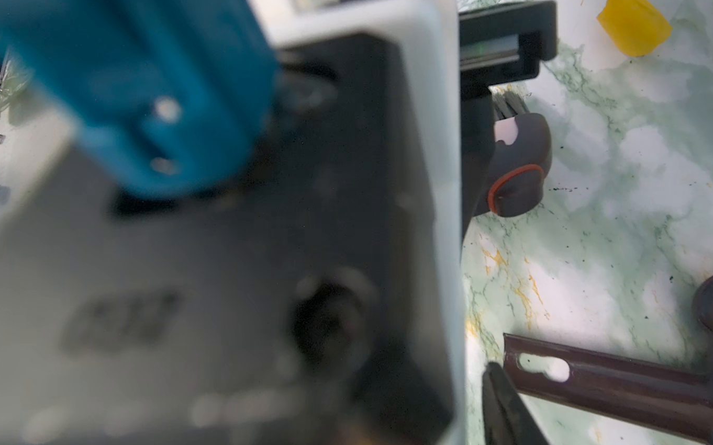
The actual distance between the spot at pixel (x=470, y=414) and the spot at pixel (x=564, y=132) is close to 0.191m.
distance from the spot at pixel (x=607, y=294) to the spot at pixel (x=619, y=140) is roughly 0.095m
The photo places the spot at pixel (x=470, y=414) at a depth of 0.234m.
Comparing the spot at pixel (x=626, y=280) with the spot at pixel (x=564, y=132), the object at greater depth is the spot at pixel (x=564, y=132).
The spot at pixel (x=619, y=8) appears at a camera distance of 0.190m.
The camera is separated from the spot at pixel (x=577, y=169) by 0.217m.
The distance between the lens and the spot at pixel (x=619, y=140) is 0.205m.
